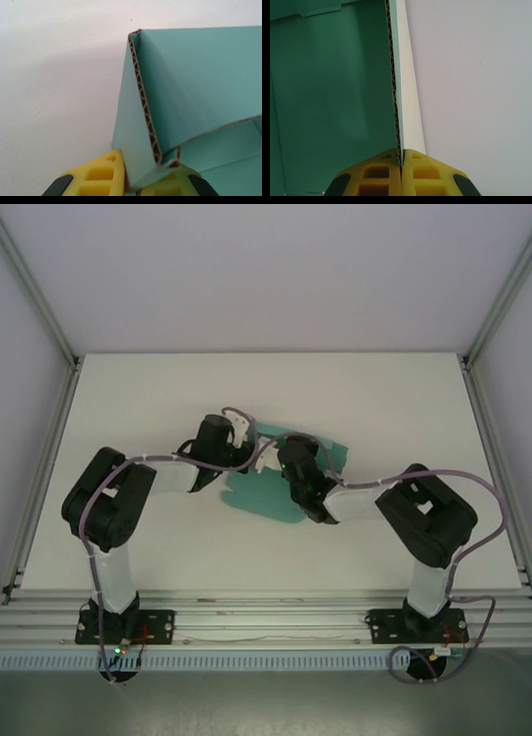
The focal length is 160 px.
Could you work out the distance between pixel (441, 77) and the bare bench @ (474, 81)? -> 9.0 cm
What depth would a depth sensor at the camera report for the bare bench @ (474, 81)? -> 42.6 cm
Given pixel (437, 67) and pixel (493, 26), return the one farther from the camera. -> Pixel (437, 67)
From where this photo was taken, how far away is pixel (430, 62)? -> 45.0 cm
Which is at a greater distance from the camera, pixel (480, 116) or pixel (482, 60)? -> Pixel (480, 116)
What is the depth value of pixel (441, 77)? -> 45.7 cm
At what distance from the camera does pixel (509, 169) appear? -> 51.1 cm
